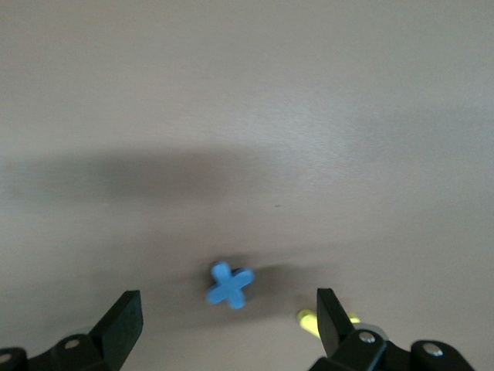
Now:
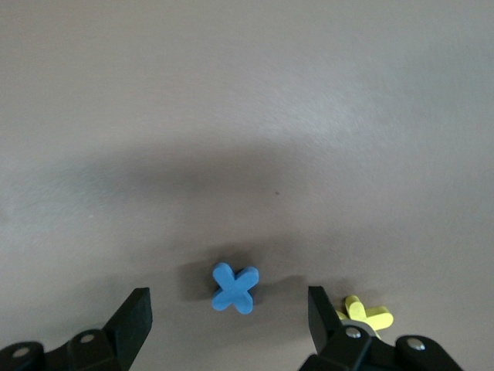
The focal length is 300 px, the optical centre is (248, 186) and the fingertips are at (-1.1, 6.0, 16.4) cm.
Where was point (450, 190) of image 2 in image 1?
[416, 221]
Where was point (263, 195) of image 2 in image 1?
[265, 207]
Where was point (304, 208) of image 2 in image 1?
[299, 221]
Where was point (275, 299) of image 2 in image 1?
[263, 297]
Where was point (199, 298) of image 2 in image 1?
[195, 291]
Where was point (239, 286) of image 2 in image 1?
[234, 283]
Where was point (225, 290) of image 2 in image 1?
[220, 285]
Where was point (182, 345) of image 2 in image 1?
[173, 333]
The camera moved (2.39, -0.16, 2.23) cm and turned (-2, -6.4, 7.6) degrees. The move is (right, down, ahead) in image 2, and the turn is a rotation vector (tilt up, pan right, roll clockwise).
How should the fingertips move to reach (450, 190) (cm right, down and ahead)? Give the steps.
Same point in image 1: (416, 221)
Lens distortion: small
With the camera's turn undone = (416, 221) rotated by (2, 6.4, -7.6) degrees = (465, 186)
Disparity in x = 465 − 450 = 15 px
Pixels from centre = 465 − 248 = 217 px
Depth = (focal length × move right − pixels from centre × move ahead) / disparity = (300 × 2.39 − 217 × 2.23) / 15 = (717 − 483.91) / 15 = 233.09 / 15 = 15.5 cm
Right of the camera ≈ 10.6 cm
Down from the camera ≈ 0.2 cm
From the fingertips = (right, down, depth) − fingertips = (10.6, 0.2, 15.5) − (-1.1, 6.0, 16.4) = (11.7, -5.8, -0.9) cm
Between the fingers? no
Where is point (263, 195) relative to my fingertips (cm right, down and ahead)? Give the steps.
Same point in image 1: (265, 207)
Lens distortion: small
With the camera's turn undone = (265, 207) rotated by (2, 6.4, -7.6) degrees = (301, 192)
Disparity in x = 301 − 263 = 38 px
Pixels from centre = 301 − 248 = 53 px
Depth = (focal length × move right − pixels from centre × move ahead) / disparity = (300 × 2.39 − 53 × 2.23) / 38 = (717 − 118.19) / 38 = 598.81 / 38 = 15.8 cm
Right of the camera = (x − centre x) × depth / focal length = (263 − 248) × 15.8 / 300 = 0.8 cm
Down from the camera = (y − centre y) × depth / focal length = (195 − 186) × 15.8 / 300 = 0.5 cm
From the fingertips = (right, down, depth) − fingertips = (0.8, 0.5, 15.8) − (-1.1, 6.0, 16.4) = (1.9, -5.5, -0.6) cm
Between the fingers? no
